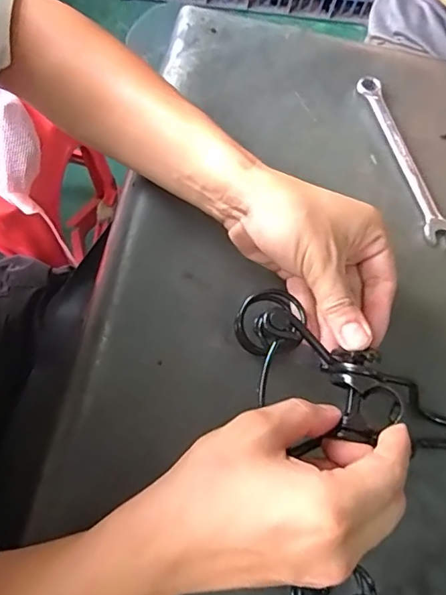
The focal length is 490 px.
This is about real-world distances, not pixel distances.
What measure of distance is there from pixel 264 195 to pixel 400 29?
0.44 metres

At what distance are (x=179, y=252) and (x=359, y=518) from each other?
0.786 feet

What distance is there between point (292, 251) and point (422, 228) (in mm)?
164

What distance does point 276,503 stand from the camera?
0.22m

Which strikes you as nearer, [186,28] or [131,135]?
[131,135]

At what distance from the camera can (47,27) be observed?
36.0 cm

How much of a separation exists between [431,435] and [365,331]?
0.371ft

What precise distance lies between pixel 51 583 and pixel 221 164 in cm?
25.9

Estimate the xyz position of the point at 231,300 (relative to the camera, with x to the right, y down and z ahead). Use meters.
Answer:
(0.006, 0.002, 0.382)

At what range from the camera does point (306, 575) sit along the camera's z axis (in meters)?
0.23

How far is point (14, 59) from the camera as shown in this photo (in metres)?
0.37

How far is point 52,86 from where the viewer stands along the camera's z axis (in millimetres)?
370

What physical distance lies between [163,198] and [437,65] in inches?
11.54

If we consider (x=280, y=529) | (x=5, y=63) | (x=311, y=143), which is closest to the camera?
(x=280, y=529)

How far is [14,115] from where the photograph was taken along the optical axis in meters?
0.66

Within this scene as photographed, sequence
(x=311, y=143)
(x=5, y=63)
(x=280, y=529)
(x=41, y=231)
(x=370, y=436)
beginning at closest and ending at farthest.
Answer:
(x=280, y=529) → (x=370, y=436) → (x=5, y=63) → (x=311, y=143) → (x=41, y=231)

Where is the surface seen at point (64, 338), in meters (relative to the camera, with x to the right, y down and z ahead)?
(-0.146, 0.037, 0.447)

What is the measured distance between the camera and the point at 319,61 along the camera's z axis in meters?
0.45

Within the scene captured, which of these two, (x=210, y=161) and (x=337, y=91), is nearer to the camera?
(x=210, y=161)

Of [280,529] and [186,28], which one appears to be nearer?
[280,529]

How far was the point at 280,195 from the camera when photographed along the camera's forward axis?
0.32 meters

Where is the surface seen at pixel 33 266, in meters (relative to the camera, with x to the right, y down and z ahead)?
(-0.186, -0.031, 0.477)

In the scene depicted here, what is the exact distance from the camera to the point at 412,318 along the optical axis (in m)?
0.39
